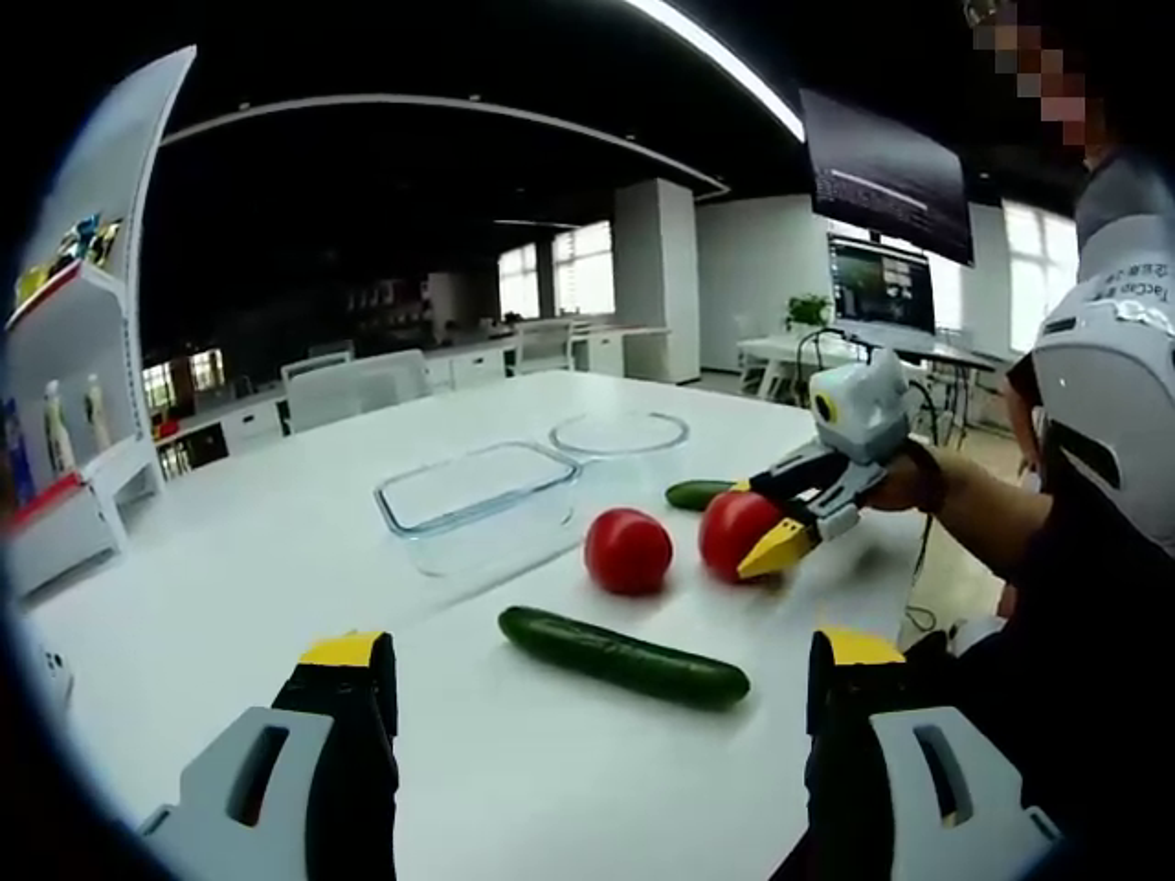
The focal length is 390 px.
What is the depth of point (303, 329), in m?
2.850
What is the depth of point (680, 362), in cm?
420.6
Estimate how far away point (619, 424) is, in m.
0.533
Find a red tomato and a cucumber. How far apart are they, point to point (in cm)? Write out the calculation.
Red tomato: at (626, 549), depth: about 27.2 cm
Cucumber: at (647, 669), depth: about 19.0 cm
Offset in the image plane: about 5.1 cm
Depth offset = 27.2 - 19.0 = 8.2 cm
Total distance = sqrt(offset in the image plane^2 + depth offset^2) = sqrt(5.1^2 + 8.2^2) = 9.7 cm
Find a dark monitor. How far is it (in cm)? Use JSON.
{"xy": [878, 283], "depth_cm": 70.7}
